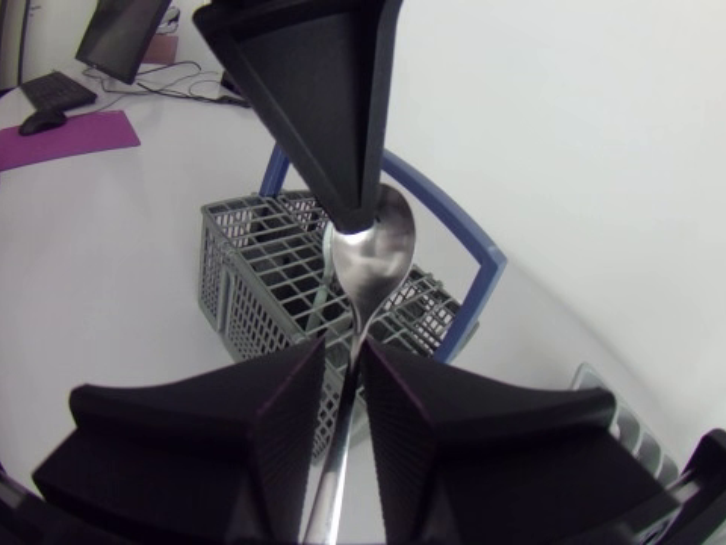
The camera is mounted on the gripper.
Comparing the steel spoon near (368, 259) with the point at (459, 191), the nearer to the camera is the steel spoon near (368, 259).
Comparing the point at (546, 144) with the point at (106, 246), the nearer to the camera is the point at (106, 246).
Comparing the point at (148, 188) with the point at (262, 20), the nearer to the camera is the point at (262, 20).
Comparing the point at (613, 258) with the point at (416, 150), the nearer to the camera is the point at (613, 258).
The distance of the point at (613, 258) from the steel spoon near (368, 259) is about 67.4cm.
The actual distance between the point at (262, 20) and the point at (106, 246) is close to 40.3cm.
